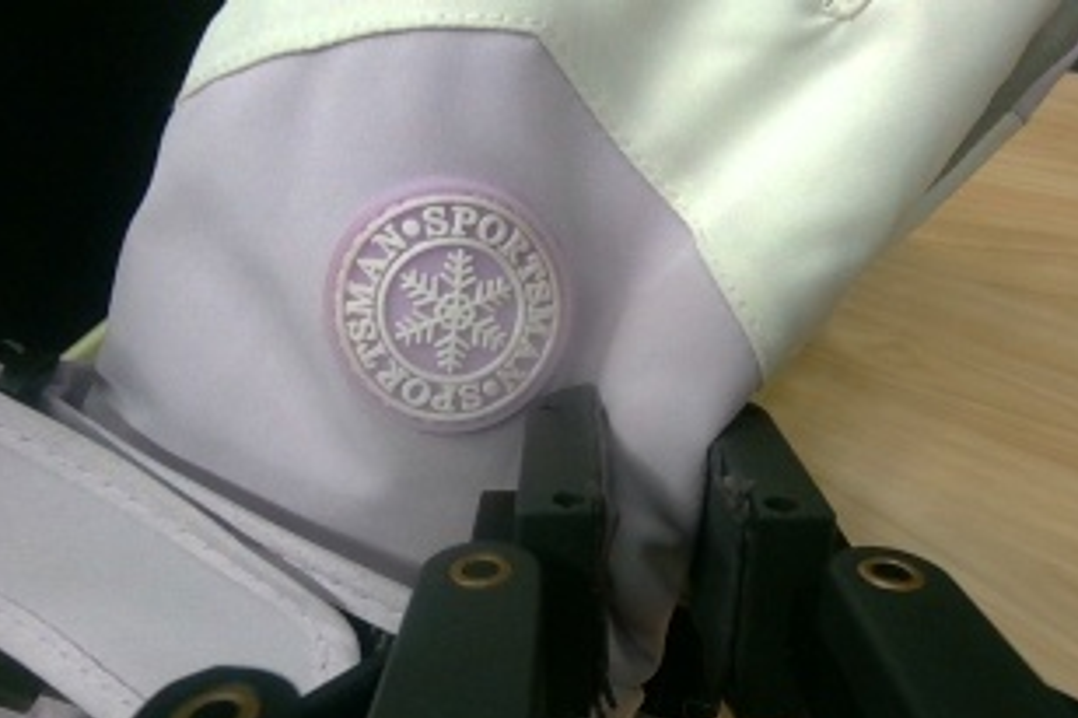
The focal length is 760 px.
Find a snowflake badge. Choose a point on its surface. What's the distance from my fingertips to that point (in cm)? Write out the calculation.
Where the fingertips would meet: pixel (626, 464), depth ≈ 11.2 cm
Snowflake badge: pixel (446, 316), depth ≈ 9.1 cm
Ahead = object depth − fingertip depth = 9.1 − 11.2 = -2.1 cm
Right of the fingertips ≈ -2.3 cm
Down from the fingertips ≈ -1.9 cm
Distance = √(ahead² + right² + down²) = √((-2.1)² + (-2.3)² + (-1.9)²) = 3.6 cm
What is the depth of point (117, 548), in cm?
8.4
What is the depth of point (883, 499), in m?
0.264
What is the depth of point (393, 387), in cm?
9.2
